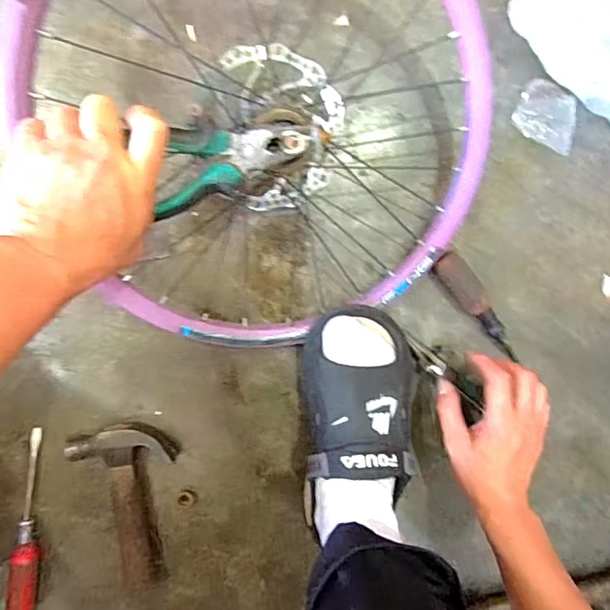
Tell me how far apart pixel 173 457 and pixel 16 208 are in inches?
12.00

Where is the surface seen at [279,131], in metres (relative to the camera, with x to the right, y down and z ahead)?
(-0.019, -0.132, 0.344)

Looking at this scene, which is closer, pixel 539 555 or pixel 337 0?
pixel 539 555

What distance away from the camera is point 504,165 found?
0.506m

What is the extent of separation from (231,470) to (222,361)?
0.406 ft

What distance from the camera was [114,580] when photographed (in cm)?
53.8

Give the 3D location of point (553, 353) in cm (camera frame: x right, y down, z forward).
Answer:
(29.6, 5.7, 54.4)

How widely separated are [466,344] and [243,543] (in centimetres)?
33.7

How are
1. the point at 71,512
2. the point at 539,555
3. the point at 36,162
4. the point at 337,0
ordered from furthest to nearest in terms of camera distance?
the point at 71,512 > the point at 337,0 > the point at 539,555 > the point at 36,162

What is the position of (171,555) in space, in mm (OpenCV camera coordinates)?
(-146, 274, 535)

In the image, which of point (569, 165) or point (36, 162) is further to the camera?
point (569, 165)

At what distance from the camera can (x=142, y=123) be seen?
1.027 feet

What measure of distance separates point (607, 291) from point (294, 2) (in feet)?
1.581

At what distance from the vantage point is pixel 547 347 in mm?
541

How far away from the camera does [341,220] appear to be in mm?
500

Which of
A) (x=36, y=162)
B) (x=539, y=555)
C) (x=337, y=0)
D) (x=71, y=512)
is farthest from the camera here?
(x=71, y=512)

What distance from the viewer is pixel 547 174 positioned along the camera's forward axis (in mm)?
515

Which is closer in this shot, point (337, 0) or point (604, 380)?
point (337, 0)

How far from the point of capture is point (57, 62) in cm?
46.1

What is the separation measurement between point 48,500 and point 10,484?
4.2 cm

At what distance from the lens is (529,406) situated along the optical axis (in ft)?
1.483

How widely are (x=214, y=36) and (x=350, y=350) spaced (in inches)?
14.02

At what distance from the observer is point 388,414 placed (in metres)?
0.460
